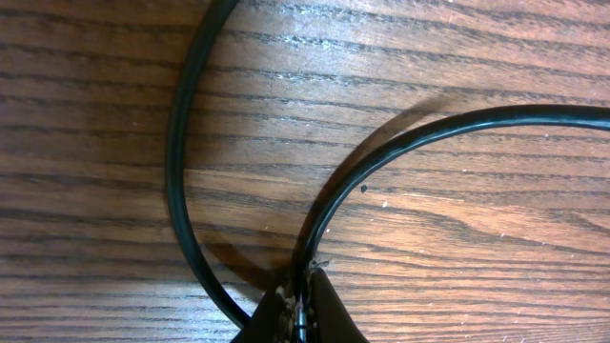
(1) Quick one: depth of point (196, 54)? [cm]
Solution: roughly 6.8 cm
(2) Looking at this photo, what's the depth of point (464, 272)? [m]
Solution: roughly 0.118 m
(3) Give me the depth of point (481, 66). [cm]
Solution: roughly 8.9 cm
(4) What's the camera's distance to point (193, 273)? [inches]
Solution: roughly 3.4 in
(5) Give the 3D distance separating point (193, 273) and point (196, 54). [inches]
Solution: roughly 2.3 in
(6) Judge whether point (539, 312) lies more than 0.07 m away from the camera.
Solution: yes
